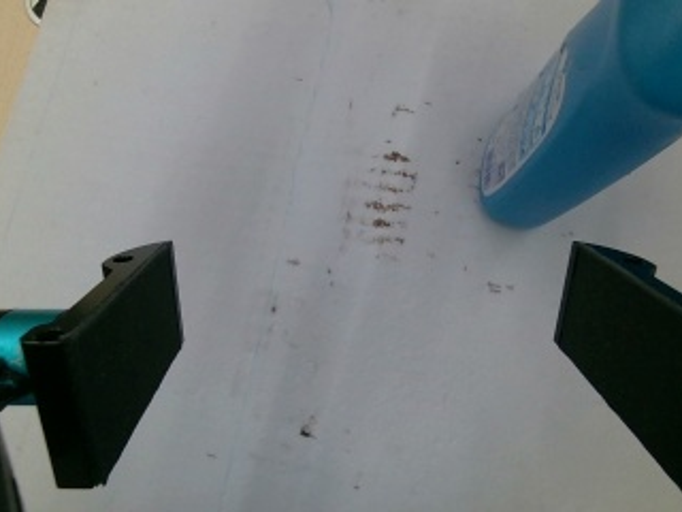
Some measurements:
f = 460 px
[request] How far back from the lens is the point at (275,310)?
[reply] 0.287 metres.
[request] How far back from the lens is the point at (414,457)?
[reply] 0.274 metres.
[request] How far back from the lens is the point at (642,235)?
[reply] 0.294 metres.
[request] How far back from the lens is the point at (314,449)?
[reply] 0.274 metres.
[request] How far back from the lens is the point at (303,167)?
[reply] 0.301 metres.
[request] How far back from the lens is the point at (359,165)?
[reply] 0.301 metres.
